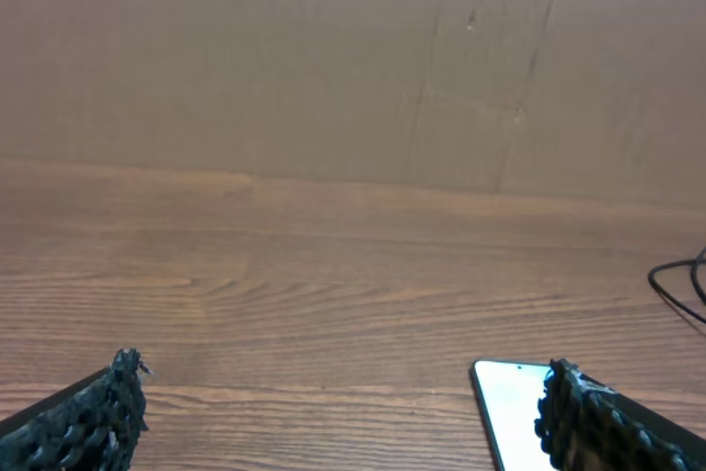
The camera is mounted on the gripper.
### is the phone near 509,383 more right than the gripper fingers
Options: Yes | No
Yes

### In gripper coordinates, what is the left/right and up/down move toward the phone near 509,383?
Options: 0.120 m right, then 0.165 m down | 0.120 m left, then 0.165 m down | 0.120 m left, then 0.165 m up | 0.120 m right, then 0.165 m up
0.120 m right, then 0.165 m down

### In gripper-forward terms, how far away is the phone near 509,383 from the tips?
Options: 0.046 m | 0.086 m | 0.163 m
0.163 m

